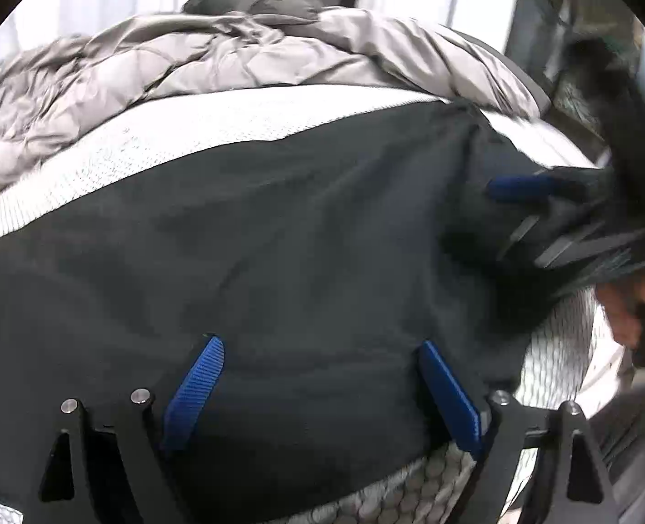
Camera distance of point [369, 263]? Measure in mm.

164mm, roughly.

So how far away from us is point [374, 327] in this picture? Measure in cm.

Its depth is about 13.8cm.

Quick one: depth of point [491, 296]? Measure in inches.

Its depth is about 6.0in.

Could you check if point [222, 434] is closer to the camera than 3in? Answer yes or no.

No

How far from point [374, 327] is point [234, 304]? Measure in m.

Somewhere around 0.073m.

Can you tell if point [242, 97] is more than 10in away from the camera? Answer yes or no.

Yes

